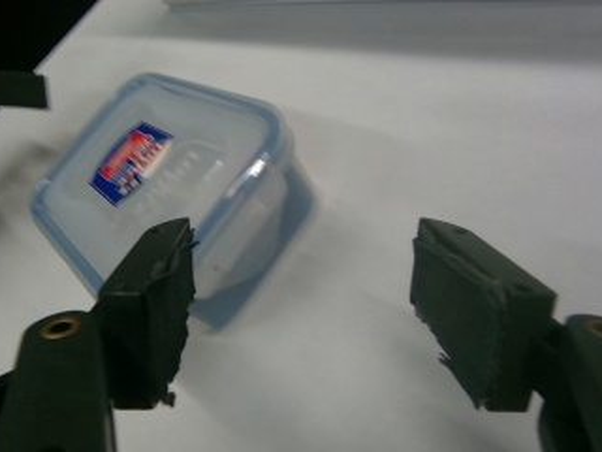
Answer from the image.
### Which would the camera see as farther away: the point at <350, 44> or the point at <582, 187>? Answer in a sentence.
The point at <350, 44> is the more distant one.

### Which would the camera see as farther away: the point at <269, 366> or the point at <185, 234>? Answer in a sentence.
The point at <269, 366> is the more distant one.

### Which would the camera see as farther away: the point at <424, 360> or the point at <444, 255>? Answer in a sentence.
The point at <424, 360> is the more distant one.

